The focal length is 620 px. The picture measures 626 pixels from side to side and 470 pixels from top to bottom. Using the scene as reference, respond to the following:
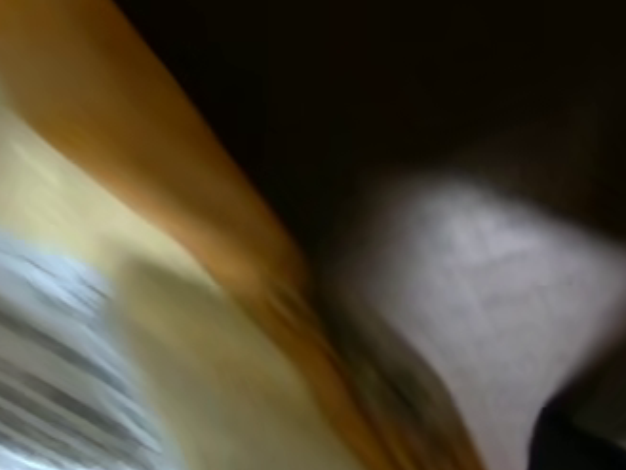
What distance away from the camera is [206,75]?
8.1 cm

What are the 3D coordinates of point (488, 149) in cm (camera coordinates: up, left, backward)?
(1.0, -2.0, -7.9)

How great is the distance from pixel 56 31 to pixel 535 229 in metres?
0.07

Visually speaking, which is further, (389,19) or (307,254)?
(307,254)

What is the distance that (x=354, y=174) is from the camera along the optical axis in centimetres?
8.4

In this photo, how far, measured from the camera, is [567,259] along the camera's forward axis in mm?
84

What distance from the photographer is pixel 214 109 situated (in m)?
0.08

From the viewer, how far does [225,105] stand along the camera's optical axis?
0.272 feet

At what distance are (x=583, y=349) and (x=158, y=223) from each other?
0.06 metres

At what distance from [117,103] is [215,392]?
0.140 feet

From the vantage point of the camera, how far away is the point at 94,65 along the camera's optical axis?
0.251 feet

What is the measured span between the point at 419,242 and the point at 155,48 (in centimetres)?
4.4

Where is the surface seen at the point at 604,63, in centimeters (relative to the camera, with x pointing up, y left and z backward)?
(1.8, -3.0, -7.1)

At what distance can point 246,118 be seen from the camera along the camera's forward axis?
83mm

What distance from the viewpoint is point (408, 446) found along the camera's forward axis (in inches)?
3.96

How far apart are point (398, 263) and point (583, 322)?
2.5 centimetres

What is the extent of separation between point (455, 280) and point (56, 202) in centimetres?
5.6

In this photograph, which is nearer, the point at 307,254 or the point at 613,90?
the point at 613,90

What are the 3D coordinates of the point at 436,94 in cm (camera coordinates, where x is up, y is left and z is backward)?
(1.6, -1.4, -7.6)

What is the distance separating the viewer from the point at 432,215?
0.09 meters

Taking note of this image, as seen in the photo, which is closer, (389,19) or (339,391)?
(389,19)
